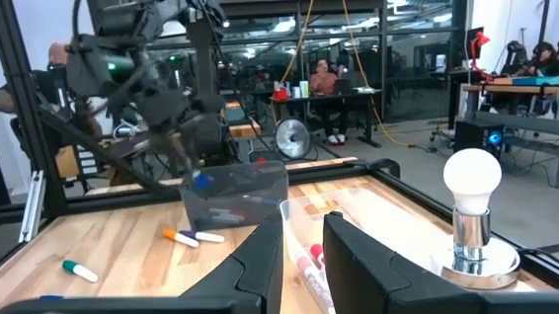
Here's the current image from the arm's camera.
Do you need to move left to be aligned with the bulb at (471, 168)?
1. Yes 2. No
2

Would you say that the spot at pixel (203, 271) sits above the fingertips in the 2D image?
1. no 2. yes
1

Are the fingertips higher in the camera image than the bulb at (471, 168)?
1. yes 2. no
2

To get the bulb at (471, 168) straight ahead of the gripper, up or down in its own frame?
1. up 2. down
2

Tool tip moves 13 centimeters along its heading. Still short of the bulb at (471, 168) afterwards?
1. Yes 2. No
1

